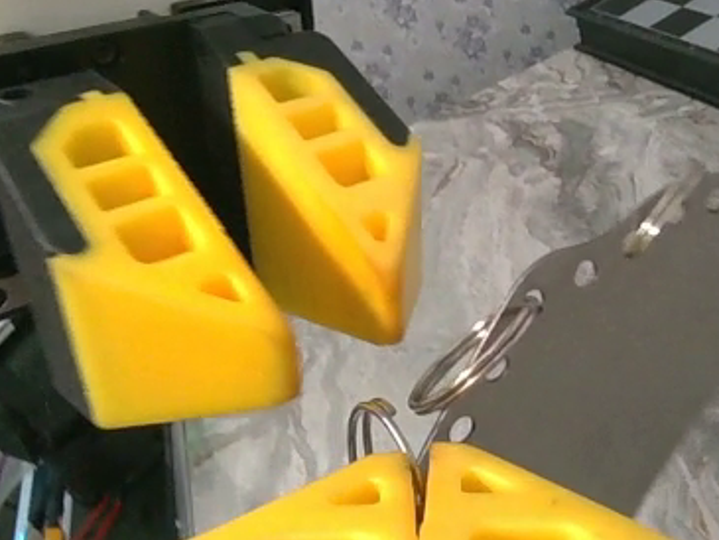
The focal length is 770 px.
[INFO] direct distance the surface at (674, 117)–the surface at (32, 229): 59.0 centimetres
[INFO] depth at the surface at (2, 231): 16.9 centimetres
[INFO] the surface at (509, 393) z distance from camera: 47.9 centimetres
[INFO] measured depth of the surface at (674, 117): 61.0 centimetres
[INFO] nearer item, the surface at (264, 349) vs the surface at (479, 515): The surface at (479, 515)
